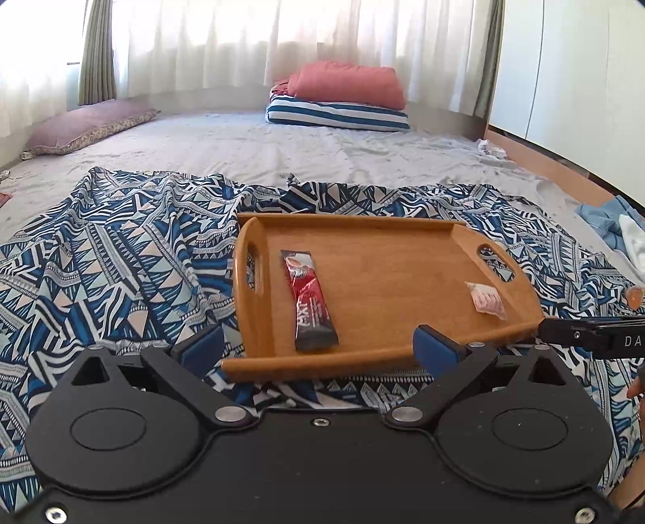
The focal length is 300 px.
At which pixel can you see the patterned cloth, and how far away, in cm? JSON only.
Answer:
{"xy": [120, 262], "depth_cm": 31.2}

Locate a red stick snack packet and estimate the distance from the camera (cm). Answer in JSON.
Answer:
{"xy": [307, 300], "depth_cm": 28.8}

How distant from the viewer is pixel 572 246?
512mm

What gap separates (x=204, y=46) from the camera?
1227 millimetres

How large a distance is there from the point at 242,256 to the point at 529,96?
4.978 feet

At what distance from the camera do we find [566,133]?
2.872 feet

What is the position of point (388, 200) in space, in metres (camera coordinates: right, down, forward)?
(0.124, -0.099, 0.540)

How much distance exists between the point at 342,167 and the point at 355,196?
0.748ft

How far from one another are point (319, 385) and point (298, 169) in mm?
539

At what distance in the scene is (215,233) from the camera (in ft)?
1.22

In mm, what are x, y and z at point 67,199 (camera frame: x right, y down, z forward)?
(-519, -112, 447)

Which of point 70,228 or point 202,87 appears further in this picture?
point 202,87

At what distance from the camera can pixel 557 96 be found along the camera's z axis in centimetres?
86.8

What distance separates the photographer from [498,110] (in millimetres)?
1323

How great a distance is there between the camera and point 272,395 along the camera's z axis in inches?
8.31

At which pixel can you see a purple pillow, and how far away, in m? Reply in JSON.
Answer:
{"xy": [88, 125], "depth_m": 0.905}

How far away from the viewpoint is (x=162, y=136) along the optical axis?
928 millimetres

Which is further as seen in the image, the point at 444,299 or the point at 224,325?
the point at 444,299

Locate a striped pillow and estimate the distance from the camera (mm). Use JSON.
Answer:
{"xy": [338, 115], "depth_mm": 1181}

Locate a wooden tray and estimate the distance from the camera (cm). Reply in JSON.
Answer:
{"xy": [387, 257], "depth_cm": 39.0}

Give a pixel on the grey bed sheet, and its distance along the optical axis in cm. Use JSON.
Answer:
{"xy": [281, 150], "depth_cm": 81.9}

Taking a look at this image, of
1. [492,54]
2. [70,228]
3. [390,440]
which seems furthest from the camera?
[492,54]

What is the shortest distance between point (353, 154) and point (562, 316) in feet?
2.30
